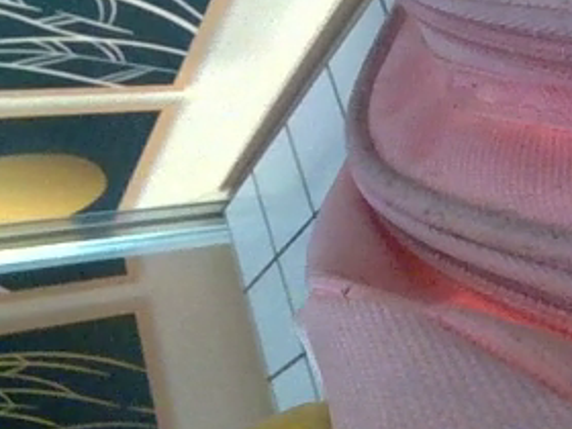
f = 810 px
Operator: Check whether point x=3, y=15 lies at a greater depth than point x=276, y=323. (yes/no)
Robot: No.
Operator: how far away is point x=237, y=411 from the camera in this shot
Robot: 0.908 m.
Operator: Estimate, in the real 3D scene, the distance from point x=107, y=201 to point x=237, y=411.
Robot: 0.271 m.
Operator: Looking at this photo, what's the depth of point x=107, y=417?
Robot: 0.866 m.
